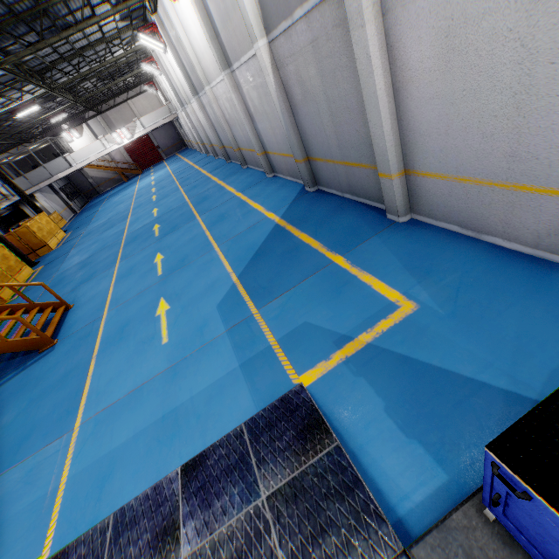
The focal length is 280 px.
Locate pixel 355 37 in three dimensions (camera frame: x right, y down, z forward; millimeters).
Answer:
(1193, -3784, 4363)

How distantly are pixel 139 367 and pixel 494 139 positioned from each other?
23.4ft

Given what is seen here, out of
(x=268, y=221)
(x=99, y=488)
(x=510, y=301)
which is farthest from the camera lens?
(x=268, y=221)

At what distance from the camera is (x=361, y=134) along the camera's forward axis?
589 centimetres

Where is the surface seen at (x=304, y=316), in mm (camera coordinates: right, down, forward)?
(445, 664, 5000)

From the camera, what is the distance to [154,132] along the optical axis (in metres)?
39.9

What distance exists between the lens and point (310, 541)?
2547 millimetres

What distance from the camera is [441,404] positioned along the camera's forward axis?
10.2ft

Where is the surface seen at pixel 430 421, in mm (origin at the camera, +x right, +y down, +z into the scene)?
(1631, 1536, 3025)

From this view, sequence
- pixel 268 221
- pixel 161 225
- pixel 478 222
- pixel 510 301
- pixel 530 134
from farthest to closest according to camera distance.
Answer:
pixel 161 225, pixel 268 221, pixel 478 222, pixel 510 301, pixel 530 134

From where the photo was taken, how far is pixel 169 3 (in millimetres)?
11789

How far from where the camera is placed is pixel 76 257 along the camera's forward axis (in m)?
15.9

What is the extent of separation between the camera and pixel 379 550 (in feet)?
7.58

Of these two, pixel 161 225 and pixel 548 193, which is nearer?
pixel 548 193

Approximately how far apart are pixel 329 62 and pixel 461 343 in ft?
18.5

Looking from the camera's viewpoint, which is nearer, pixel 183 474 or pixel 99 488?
pixel 183 474

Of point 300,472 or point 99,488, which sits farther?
point 99,488

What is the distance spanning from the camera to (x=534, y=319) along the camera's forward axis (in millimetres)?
3393

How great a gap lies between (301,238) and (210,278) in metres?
2.67

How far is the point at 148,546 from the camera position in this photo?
3133 millimetres

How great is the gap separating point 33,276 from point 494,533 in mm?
21745

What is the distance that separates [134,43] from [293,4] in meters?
23.4

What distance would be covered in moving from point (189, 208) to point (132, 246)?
327cm
